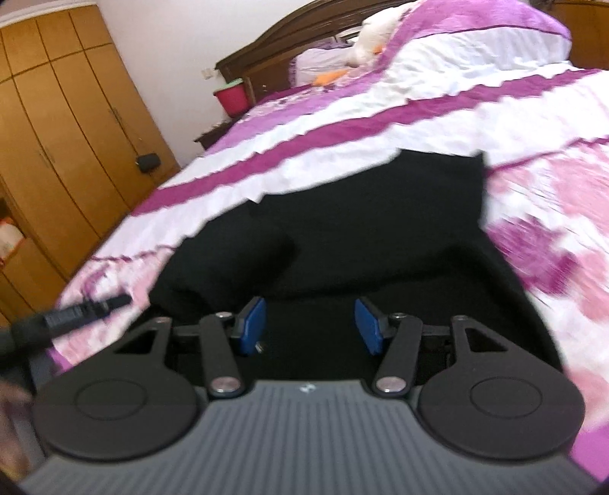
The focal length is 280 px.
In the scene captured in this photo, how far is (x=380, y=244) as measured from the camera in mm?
252

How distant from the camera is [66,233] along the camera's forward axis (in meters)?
1.444

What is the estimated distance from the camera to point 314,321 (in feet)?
0.711

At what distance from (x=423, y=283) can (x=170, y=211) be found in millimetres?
664

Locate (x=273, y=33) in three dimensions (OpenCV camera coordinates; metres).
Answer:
(-0.264, -1.500, 1.715)

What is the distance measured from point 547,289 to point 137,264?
62.1 cm

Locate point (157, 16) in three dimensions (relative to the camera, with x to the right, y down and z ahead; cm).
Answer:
(-135.2, -195.8, 168.3)

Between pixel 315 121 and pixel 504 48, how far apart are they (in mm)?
635

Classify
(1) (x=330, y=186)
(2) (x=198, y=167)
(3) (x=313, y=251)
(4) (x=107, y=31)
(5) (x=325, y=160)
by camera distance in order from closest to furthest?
(3) (x=313, y=251) < (1) (x=330, y=186) < (5) (x=325, y=160) < (2) (x=198, y=167) < (4) (x=107, y=31)

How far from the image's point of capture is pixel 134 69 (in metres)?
2.040

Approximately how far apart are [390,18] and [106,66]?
246.7 cm

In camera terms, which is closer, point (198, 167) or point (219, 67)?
point (198, 167)

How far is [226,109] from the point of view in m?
2.005

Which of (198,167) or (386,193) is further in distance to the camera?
(198,167)

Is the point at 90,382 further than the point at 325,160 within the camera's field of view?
No

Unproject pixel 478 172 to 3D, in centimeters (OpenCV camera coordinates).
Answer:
(17.8, -6.5, 25.4)

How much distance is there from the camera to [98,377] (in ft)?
0.155

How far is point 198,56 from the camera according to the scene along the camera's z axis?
1.931 meters

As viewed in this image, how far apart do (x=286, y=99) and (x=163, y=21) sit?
5.217ft

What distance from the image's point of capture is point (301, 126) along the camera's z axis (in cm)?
76.2

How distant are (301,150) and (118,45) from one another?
2.866 m

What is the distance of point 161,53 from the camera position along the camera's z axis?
75.88 inches

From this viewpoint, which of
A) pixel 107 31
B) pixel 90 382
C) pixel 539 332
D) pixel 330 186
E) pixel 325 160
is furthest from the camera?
pixel 107 31
